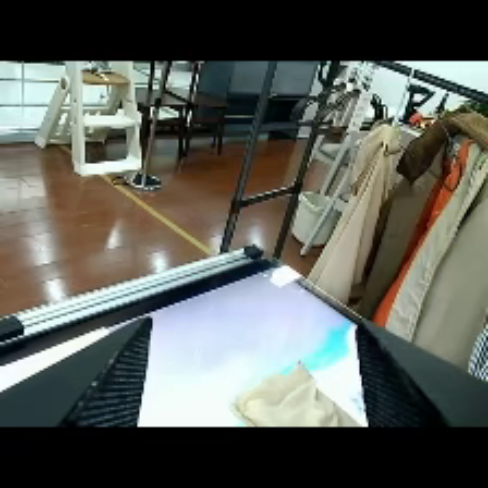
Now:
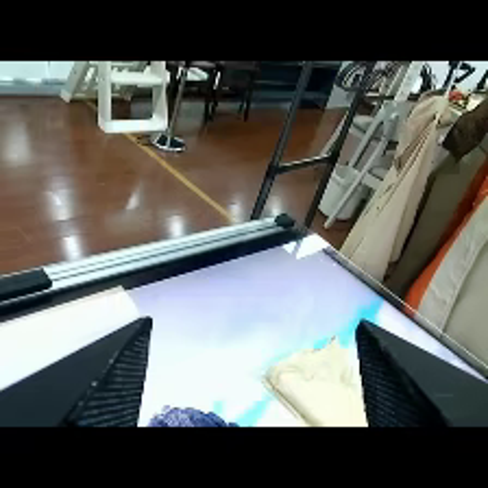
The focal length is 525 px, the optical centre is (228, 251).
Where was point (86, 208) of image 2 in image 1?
[64, 251]
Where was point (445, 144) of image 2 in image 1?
[399, 169]
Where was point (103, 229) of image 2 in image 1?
[82, 271]
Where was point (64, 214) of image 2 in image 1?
[43, 259]
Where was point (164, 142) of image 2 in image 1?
[139, 181]
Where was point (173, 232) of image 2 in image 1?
[151, 268]
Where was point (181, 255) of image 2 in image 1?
[152, 293]
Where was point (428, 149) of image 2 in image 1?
[377, 175]
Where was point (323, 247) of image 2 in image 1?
[291, 274]
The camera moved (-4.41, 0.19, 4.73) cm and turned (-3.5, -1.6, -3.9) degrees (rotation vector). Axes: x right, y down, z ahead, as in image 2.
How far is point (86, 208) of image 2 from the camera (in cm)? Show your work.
In image 1: (64, 251)
Lens distortion: small
Without the rotation = (64, 251) rotated by (3.5, 1.6, 3.9) degrees = (81, 208)
Disparity in x = 81 − 86 = -5 px, too small to triangulate
Depth by eye ≈ 327.4 cm
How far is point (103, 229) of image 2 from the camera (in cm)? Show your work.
In image 1: (82, 271)
Lens distortion: small
Without the rotation = (82, 271) rotated by (3.5, 1.6, 3.9) degrees = (98, 230)
Disparity in x = 98 − 103 = -5 px, too small to triangulate
Depth by eye ≈ 309.4 cm
